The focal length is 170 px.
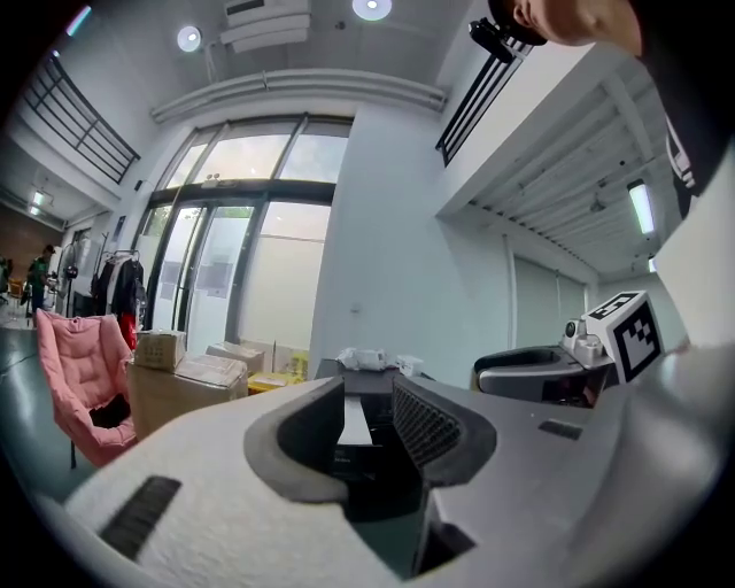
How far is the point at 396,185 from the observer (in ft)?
6.08

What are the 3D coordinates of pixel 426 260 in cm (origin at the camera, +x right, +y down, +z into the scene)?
(64.9, -33.9, 176.8)

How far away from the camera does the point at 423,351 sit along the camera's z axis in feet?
5.27

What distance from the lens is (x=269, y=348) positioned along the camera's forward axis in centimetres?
160.1

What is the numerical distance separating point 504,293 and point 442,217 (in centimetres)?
127.6

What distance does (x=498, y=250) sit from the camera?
2.00 metres

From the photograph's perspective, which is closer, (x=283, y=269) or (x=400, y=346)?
(x=400, y=346)

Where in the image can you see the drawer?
[354,423]

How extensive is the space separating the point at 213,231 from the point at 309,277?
5.045ft

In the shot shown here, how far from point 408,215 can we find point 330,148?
179.4 centimetres

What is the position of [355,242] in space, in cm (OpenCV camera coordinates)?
(-10.2, -48.7, 167.6)

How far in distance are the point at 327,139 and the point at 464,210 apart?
2.42 m

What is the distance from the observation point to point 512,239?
81.38 inches

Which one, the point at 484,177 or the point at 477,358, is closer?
the point at 484,177

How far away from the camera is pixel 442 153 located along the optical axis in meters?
2.04

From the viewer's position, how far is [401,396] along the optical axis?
93mm

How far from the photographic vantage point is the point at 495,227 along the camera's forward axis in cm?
196.7

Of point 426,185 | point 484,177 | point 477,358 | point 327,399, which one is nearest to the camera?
point 327,399
